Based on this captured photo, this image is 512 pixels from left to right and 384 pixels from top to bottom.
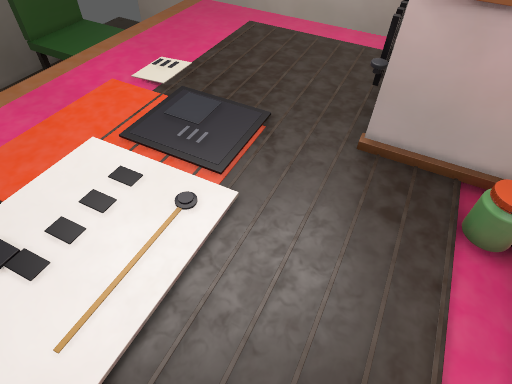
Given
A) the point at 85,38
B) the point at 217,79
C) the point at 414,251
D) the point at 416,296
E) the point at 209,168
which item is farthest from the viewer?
the point at 85,38

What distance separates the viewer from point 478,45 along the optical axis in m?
0.68

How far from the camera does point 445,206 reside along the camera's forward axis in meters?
0.80

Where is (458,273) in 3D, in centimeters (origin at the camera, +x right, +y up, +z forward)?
(40.7, -16.4, 68.9)

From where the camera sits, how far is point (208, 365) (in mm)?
545

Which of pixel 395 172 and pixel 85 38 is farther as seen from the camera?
pixel 85 38

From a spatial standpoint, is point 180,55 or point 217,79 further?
point 180,55

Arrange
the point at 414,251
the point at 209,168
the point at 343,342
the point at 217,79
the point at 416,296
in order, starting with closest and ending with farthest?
the point at 343,342
the point at 416,296
the point at 414,251
the point at 209,168
the point at 217,79

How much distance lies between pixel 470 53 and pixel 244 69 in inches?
28.91

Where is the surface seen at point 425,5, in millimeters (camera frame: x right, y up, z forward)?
(335, 369, 678)

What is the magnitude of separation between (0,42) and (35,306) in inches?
104.88

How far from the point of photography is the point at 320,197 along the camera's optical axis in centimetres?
80.8

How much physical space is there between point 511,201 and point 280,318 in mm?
490

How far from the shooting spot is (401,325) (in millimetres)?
601

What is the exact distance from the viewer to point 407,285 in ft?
2.15

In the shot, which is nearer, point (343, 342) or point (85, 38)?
point (343, 342)

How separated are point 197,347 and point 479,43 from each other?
0.78 m

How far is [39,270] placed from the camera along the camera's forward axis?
2.063 feet

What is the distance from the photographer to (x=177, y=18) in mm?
1570

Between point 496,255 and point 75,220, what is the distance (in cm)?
88.7

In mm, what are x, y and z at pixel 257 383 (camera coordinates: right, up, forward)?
(2, -296, 530)

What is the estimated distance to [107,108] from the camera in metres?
1.03

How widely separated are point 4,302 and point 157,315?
0.26 meters
